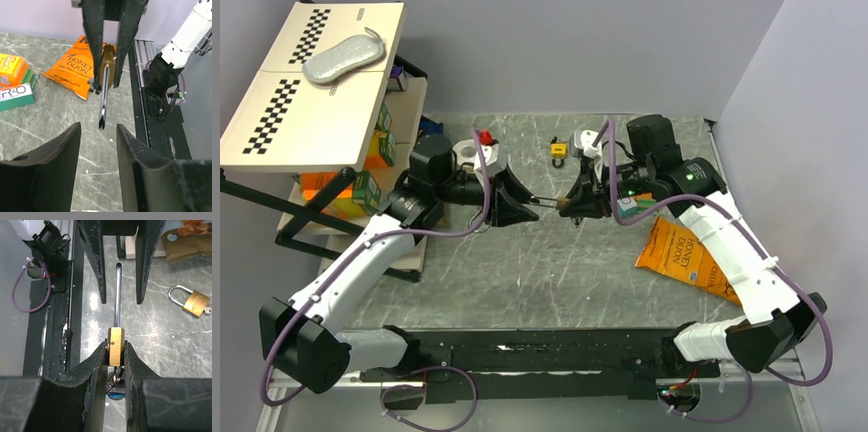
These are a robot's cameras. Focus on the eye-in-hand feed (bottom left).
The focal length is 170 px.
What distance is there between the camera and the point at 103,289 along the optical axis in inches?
6.26

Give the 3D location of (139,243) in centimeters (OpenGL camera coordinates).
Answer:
(3.1, 7.7, -15.8)

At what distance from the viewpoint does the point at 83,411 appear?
6.3 cm

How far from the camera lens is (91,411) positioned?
73 millimetres

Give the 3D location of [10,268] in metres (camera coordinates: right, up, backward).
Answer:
(-0.318, 0.192, -0.609)

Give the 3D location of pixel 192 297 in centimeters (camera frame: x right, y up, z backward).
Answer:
(24.1, 7.8, -46.3)

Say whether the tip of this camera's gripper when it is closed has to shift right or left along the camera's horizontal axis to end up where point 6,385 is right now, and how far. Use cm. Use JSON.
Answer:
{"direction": "left", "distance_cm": 2.8}

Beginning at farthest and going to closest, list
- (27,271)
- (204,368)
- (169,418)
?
(27,271) → (204,368) → (169,418)

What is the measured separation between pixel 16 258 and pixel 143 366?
67.3 centimetres

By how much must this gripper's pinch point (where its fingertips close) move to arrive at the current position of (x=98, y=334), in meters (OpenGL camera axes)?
(-0.029, -0.005, -0.343)

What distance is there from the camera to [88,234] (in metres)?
0.137

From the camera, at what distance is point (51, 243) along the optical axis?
1.523 ft

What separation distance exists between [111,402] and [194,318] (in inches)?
12.41

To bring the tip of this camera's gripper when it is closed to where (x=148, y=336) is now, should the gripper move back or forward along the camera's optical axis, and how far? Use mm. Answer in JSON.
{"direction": "forward", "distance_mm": 318}

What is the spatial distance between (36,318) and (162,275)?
401 mm

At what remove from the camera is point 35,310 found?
536mm

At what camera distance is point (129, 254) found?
0.526 meters

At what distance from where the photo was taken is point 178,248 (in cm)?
46.8

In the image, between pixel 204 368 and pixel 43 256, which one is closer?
pixel 204 368

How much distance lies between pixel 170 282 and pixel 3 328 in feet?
1.697

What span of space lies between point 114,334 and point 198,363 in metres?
0.391

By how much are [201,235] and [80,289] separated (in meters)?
0.391

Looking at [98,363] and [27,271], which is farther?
[27,271]

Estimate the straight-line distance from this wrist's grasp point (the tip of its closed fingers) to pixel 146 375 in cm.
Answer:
7.2

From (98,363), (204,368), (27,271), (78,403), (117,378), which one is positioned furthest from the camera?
(27,271)

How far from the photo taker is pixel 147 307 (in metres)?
0.493

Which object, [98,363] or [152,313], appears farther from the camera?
[152,313]
